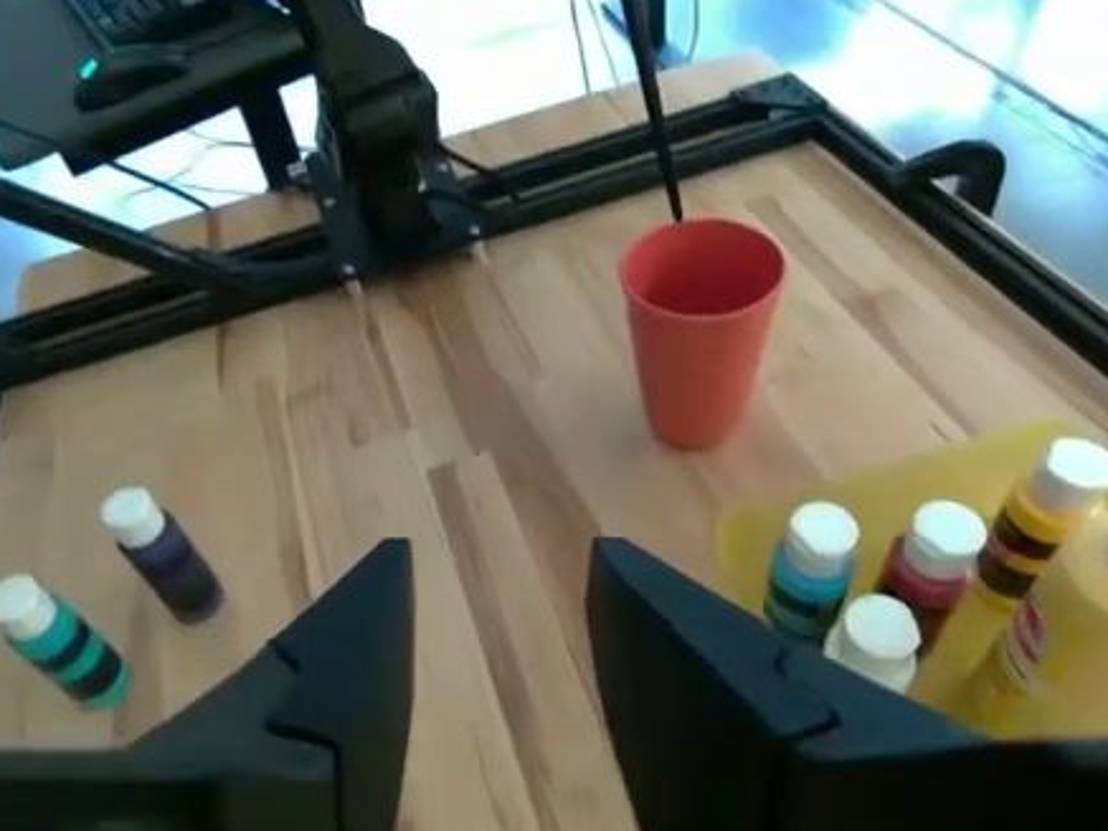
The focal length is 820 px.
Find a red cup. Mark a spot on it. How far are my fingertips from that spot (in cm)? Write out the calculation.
Where the fingertips would meet: pixel (514, 564), depth ≈ 10.9 cm
Red cup: pixel (703, 269), depth ≈ 48.0 cm
Ahead = object depth − fingertip depth = 48.0 − 10.9 = 37.1 cm
Right of the fingertips ≈ 14.7 cm
Down from the fingertips ≈ -10.9 cm
Total distance = √(ahead² + right² + down²) = √(37.1² + 14.7² + (-10.9)²) = 41.4 cm
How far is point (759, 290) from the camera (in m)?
0.456
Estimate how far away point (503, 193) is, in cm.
72.6
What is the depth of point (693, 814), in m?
0.072
